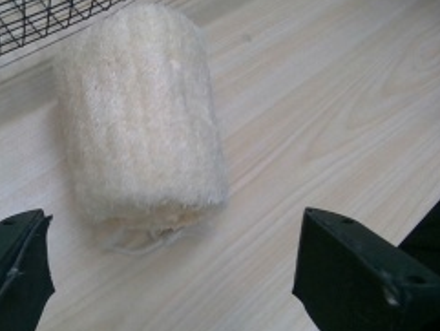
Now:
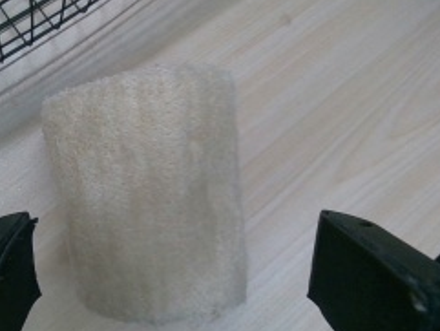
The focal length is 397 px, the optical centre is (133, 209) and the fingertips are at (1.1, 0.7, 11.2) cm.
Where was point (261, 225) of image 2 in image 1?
[243, 191]
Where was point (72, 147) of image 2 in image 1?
[77, 69]
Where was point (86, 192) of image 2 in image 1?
[89, 101]
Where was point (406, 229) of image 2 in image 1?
[376, 204]
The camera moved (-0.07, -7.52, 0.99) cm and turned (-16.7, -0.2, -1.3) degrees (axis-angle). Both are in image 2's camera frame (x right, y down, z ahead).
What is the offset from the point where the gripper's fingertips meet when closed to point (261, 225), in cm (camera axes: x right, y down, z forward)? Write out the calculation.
In image 1: (243, 191)
Lens distortion: small
Corrected for the turn = (243, 191) rotated by (16.7, 0.2, 1.3) degrees = (253, 73)
Disparity in y = 73 - 225 = -152 px
Pixels from centre = 73 - 209 = -136 px
Depth = (focal length * move down - pixels from centre * move ahead) / disparity = (397 * (-7.52) - (-136) * 0.99) / (-152) = (-2985.44 - (-134.64)) / (-152) = -2850.8 / (-152) = 18.8 cm
Right of the camera = (x - centre x) * depth / focal length = (261 - 133) * 18.8 / 397 = 6.1 cm
Down from the camera = (y - centre y) * depth / focal length = (225 - 209) * 18.8 / 397 = 0.8 cm
From the fingertips = (right, down, depth) - fingertips = (6.1, 0.8, 18.8) - (1.1, 0.7, 11.2) = (5.0, 0.1, 7.6) cm
Is that point where the fingertips would close? no
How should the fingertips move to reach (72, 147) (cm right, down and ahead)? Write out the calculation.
In image 1: (77, 69)
Lens distortion: small
Corrected for the turn = (77, 69) rotated by (16.7, 0.2, 1.3) degrees = (74, -82)
Disparity in y = -82 - 147 = -229 px
Pixels from centre = -82 - 209 = -291 px
Depth = (focal length * move down - pixels from centre * move ahead) / disparity = (397 * (-7.52) - (-291) * 0.99) / (-229) = (-2985.44 - (-288.09)) / (-229) = -2697.35 / (-229) = 11.8 cm
Right of the camera = (x - centre x) * depth / focal length = (72 - 133) * 11.8 / 397 = -1.8 cm
Down from the camera = (y - centre y) * depth / focal length = (147 - 209) * 11.8 / 397 = -1.8 cm
From the fingertips = (right, down, depth) - fingertips = (-1.8, -1.8, 11.8) - (1.1, 0.7, 11.2) = (-2.9, -2.5, 0.6) cm
Is that point where the fingertips would close? no
